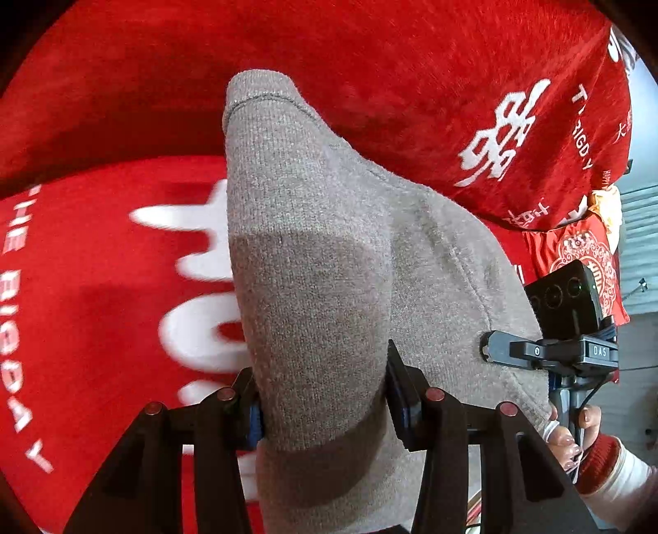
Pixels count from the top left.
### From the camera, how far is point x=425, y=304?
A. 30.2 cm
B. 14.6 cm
B

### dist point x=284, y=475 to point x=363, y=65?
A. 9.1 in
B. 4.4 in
A

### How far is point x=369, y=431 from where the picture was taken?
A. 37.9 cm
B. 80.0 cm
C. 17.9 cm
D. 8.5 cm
D

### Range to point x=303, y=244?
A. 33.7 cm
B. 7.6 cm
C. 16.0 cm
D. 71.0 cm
B

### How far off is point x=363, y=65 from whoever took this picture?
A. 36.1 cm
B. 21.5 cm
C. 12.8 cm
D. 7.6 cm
C

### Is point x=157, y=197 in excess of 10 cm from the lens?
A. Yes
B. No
A

